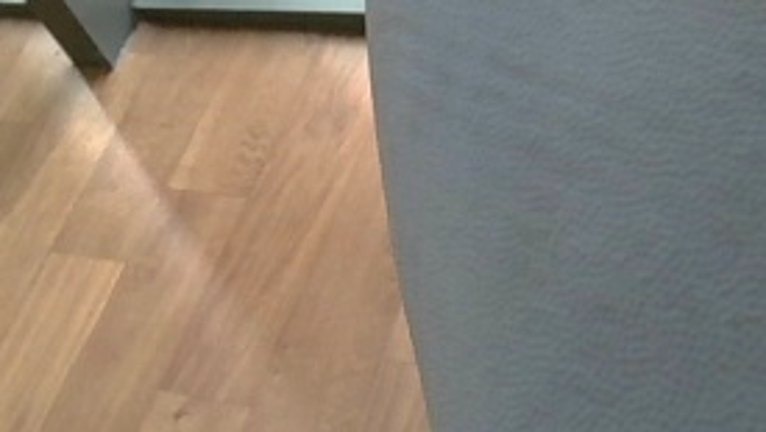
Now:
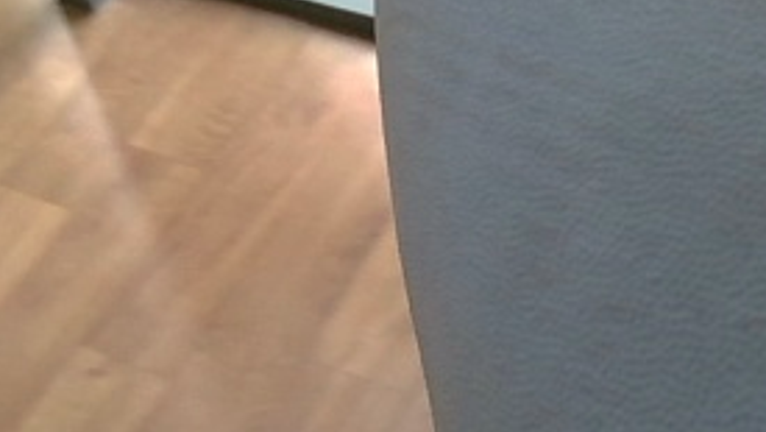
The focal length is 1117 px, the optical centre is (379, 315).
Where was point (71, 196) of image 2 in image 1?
[123, 249]
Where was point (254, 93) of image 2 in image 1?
[281, 114]
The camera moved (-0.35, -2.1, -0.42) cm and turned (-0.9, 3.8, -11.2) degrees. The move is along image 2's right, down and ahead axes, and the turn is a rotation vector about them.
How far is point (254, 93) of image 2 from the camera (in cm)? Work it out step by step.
Same point in image 1: (281, 114)
Lens distortion: small
With the camera's turn undone = (281, 114) rotated by (0.9, -3.8, 11.2) degrees = (249, 72)
Disparity in y = 72 - 93 = -21 px
Pixels from centre = 72 - 315 = -243 px
Depth = (focal length * move down - pixels from centre * move ahead) / disparity = (1117 * (-2.1) - (-243) * (-0.42)) / (-21) = (-2345.7 - 102.06) / (-21) = -2447.76 / (-21) = 116.6 cm
